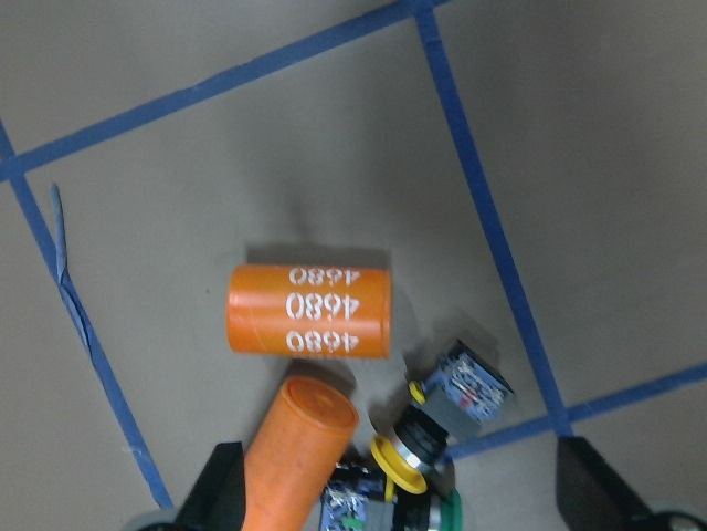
lens-to-spot at pixel <692, 391> distance:
29.2 centimeters.
lens-to-spot at pixel <530, 188> distance:
27.6 centimeters.
lens-to-spot at pixel <387, 395> distance:
30.4 centimeters.
lens-to-spot at pixel <315, 106> distance:
27.3 centimeters.
lens-to-spot at pixel <196, 318> distance:
29.7 centimeters.
lens-to-spot at pixel <118, 306> distance:
29.7 centimeters.
viewer distance to the spot at pixel <574, 82>:
26.6 centimeters.
